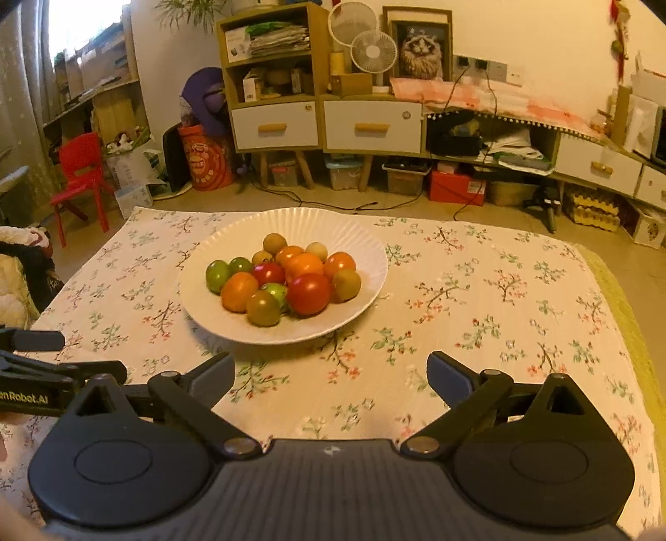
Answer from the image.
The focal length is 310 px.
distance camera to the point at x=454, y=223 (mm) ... 397
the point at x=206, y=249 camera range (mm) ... 332
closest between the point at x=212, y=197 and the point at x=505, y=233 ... point at x=505, y=233
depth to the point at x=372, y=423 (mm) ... 210
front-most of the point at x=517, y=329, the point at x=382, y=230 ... point at x=517, y=329
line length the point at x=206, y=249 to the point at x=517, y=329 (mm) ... 340
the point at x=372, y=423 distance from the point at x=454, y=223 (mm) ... 298
